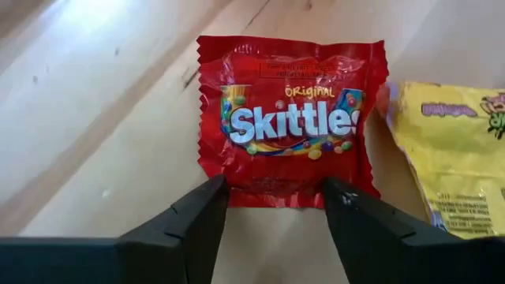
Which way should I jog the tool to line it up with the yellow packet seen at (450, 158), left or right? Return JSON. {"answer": "right"}
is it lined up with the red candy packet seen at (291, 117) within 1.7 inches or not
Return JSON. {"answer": true}
